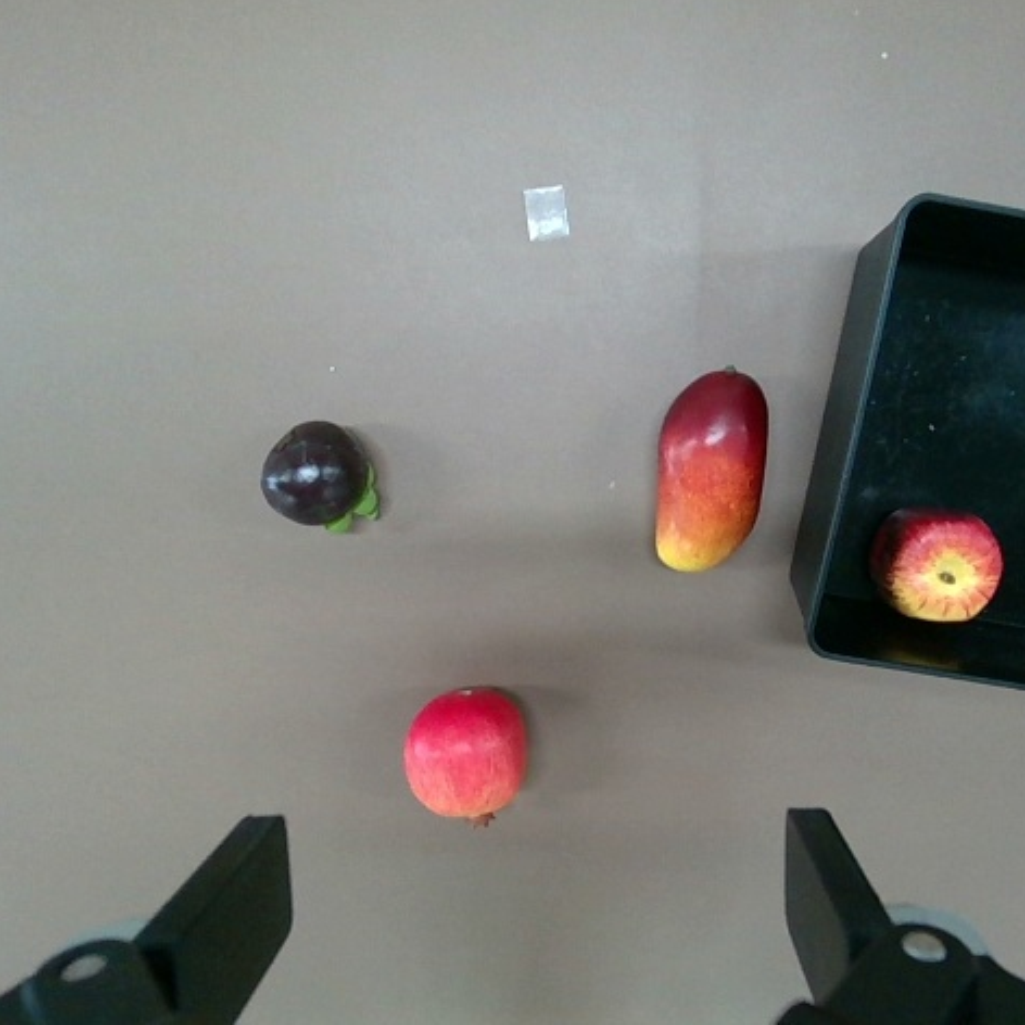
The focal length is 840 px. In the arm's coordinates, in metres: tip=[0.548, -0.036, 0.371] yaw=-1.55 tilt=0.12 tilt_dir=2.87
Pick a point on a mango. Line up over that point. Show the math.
Mango: at (715, 467)
Where the gripper would land: (598, 493)
Offset right in the picture ~ 0.068 m
Offset up in the picture ~ 0.023 m
Picture right, in the arm's axes = (cos(yaw), sin(yaw)) = (cos(-1.55), sin(-1.55)) = (0.021, -1.000)
Picture up, in the arm's axes = (-sin(yaw), cos(yaw)) = (1.000, 0.021)
Move = offset right * picture right + offset up * picture up = 0.068 * (0.021, -1.000) + 0.023 * (1.000, 0.021) = (0.024, -0.068) m
Target = tip + move = (0.548, -0.036) + (0.024, -0.068) = (0.572, -0.104) m
Length of the move = sqrt(0.024**2 + (-0.068)**2) = 0.072 m
Lined up before the move (within 0.02 m)? 0.072 >= 0.02, so no
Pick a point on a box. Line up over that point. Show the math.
Box: at (850, 398)
Where the gripper would land: (598, 493)
Offset right in the picture ~ 0.137 m
Offset up in the picture ~ 0.061 m
Picture right, in the arm's axes = (cos(yaw), sin(yaw)) = (cos(-1.55), sin(-1.55)) = (0.021, -1.000)
Picture up, in the arm's axes = (-sin(yaw), cos(yaw)) = (1.000, 0.021)
Move = offset right * picture right + offset up * picture up = 0.137 * (0.021, -1.000) + 0.061 * (1.000, 0.021) = (0.064, -0.136) m
Target = tip + move = (0.548, -0.036) + (0.064, -0.136) = (0.612, -0.172) m
Length of the move = sqrt(0.064**2 + (-0.136)**2) = 0.150 m
Lined up before the move (within 0.02 m)? 0.150 >= 0.02, so no
